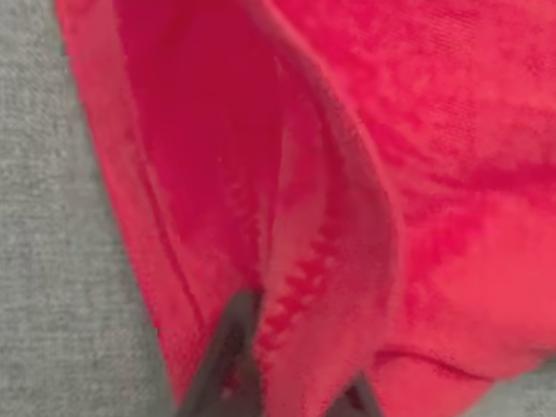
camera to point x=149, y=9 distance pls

0.129 m

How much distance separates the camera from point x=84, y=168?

0.121 m

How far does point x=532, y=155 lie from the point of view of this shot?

0.140 m

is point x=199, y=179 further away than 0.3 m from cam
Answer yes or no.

no

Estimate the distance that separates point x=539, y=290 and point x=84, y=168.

0.091 m

